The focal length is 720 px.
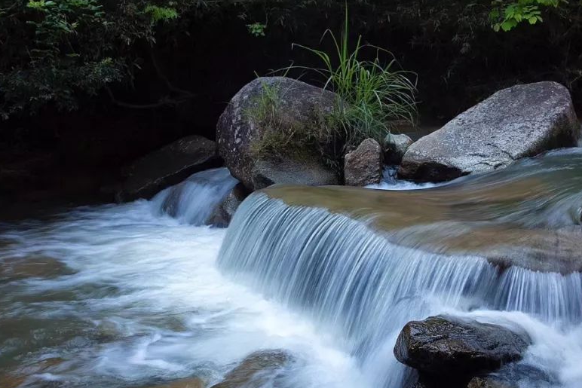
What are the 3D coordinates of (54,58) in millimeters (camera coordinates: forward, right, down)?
(7349, -2430, -1396)

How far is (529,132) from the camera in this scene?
656 centimetres

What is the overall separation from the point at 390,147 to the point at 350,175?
0.62 meters

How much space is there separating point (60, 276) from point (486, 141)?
155 inches

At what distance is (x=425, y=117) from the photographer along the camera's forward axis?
29.9 ft

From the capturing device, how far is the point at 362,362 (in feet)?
13.3

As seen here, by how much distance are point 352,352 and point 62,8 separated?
196 inches

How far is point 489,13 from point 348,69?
2.33 metres

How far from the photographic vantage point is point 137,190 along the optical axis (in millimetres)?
8385

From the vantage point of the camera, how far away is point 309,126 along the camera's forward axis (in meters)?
6.96

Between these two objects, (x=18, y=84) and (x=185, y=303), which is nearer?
(x=185, y=303)

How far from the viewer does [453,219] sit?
15.9 feet

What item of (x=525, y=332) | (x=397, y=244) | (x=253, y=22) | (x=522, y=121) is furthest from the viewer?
(x=253, y=22)

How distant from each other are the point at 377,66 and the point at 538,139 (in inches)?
76.2

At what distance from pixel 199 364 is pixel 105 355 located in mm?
585

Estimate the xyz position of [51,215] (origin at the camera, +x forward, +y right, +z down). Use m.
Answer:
(7.97, -2.66, 0.24)

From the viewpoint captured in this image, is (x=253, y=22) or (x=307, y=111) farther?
(x=253, y=22)

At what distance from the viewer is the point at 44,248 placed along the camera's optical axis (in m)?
6.69

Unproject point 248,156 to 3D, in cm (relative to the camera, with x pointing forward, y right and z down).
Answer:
(691, -41, -36)

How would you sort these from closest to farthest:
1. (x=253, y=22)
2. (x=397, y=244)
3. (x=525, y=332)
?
(x=525, y=332)
(x=397, y=244)
(x=253, y=22)

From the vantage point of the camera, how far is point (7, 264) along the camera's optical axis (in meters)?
6.13

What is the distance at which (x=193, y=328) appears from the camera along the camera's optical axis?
4.77 meters
